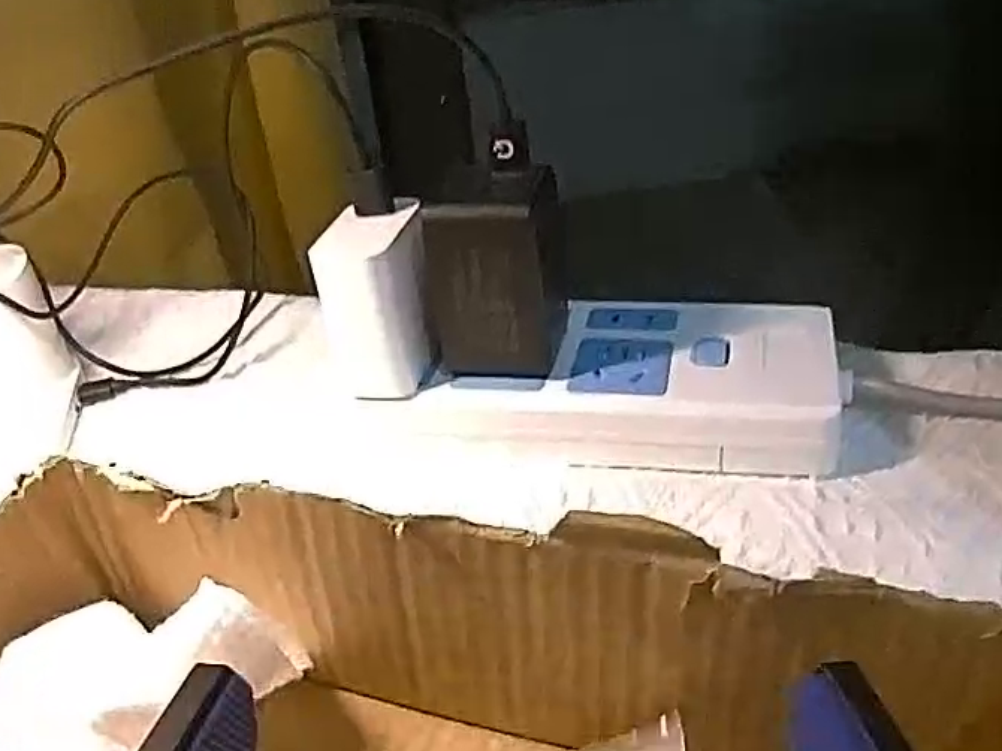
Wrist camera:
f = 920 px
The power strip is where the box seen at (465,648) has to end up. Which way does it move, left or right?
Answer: right
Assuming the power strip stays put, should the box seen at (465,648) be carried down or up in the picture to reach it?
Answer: up
